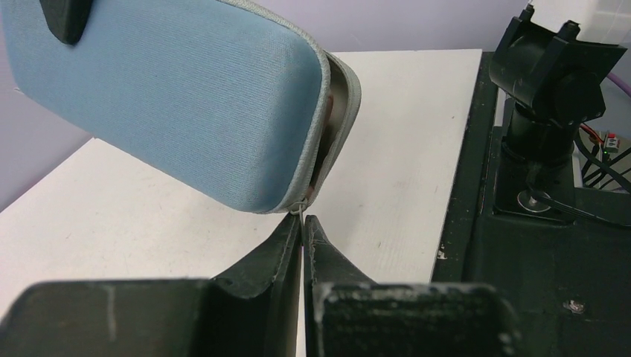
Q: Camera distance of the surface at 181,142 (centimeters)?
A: The surface at 181,142 sits about 13.3 cm away.
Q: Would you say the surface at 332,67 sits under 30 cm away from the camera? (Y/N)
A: Y
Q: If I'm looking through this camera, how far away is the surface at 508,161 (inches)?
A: Approximately 14.2 in.
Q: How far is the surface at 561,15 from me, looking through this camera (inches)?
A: It's roughly 9.8 in from the lens.
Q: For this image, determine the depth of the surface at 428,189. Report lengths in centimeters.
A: 37.4 cm.
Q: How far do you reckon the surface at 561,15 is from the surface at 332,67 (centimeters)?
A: I'd say 23.7 cm.
